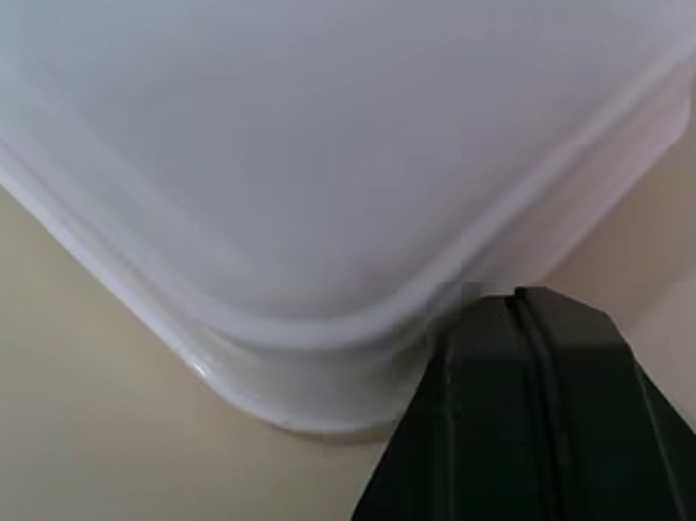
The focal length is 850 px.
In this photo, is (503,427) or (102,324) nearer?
(503,427)

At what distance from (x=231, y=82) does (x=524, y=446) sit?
0.156 ft

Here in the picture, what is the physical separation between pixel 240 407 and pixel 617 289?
0.161 feet

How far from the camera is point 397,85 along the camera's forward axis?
0.086 metres

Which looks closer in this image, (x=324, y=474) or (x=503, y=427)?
(x=503, y=427)

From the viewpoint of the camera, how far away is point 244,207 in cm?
8.0

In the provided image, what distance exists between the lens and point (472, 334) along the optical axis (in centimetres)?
7.5

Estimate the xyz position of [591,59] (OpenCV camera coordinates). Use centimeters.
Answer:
(2.7, -2.2, 9.0)

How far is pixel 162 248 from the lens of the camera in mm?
81

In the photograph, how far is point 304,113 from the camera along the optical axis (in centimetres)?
8.5

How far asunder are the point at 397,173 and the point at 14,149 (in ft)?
0.135

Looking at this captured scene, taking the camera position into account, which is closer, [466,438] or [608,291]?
[466,438]

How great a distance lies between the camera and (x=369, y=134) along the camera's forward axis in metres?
0.083

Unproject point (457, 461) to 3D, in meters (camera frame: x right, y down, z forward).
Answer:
(0.008, 0.015, 0.063)

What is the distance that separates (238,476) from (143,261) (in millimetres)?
29

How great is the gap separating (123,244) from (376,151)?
0.085ft

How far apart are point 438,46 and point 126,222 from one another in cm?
3.7

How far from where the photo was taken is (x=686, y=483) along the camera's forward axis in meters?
0.062

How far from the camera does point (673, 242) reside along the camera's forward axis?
10.9 cm

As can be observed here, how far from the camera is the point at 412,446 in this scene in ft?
0.225

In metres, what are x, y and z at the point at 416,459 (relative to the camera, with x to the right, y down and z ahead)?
(0.006, 0.016, 0.067)
